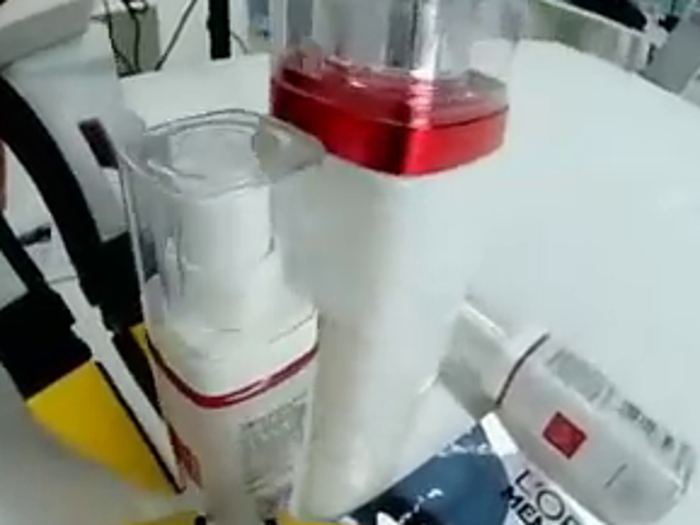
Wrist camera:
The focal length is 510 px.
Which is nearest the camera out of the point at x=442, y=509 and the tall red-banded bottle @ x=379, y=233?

tall red-banded bottle @ x=379, y=233

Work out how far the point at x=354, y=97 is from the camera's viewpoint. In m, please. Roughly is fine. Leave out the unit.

0.08

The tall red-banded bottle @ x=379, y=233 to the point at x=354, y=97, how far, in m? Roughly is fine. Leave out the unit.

0.02

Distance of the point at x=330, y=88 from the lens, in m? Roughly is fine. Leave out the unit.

0.08

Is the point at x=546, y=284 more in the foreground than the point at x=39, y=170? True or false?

false

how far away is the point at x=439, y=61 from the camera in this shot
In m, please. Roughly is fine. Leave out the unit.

0.08

